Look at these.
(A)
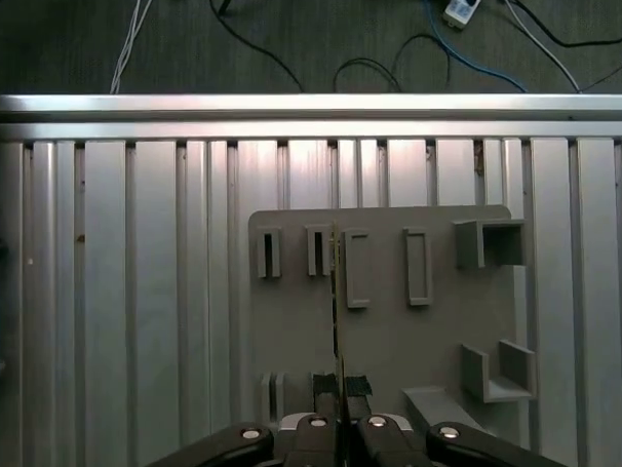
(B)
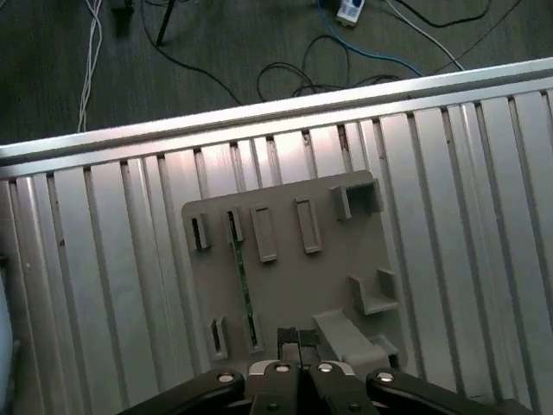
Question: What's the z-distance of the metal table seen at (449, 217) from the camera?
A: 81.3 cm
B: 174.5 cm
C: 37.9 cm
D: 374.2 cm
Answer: C

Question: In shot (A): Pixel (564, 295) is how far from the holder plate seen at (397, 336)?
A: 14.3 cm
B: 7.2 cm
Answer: A

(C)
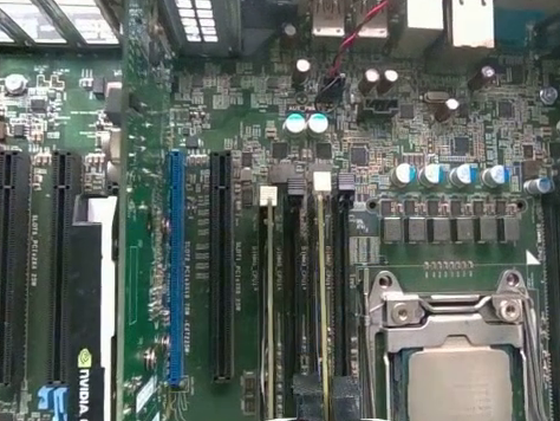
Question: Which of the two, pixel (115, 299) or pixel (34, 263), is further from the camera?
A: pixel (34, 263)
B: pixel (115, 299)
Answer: A

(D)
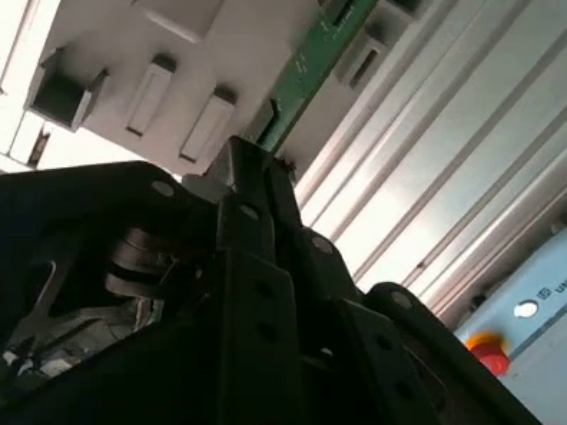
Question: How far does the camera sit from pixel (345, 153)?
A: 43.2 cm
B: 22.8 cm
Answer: A

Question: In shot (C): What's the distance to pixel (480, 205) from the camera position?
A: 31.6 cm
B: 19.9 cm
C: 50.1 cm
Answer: B

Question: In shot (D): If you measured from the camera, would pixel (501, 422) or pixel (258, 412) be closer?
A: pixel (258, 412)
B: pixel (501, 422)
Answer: A

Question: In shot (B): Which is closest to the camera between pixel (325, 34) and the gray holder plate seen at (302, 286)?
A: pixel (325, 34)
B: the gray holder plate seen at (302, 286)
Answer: B

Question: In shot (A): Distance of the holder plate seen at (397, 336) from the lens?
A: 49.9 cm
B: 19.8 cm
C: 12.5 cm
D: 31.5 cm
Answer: D

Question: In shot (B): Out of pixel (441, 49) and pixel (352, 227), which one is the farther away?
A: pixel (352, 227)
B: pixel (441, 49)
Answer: B

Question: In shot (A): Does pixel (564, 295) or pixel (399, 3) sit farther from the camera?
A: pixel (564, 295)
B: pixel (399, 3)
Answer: B

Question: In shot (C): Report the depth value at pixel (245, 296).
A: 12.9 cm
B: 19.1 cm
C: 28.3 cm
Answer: B

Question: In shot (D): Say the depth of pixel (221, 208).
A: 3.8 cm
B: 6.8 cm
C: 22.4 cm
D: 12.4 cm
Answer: D

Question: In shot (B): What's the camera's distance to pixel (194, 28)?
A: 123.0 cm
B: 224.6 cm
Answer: A

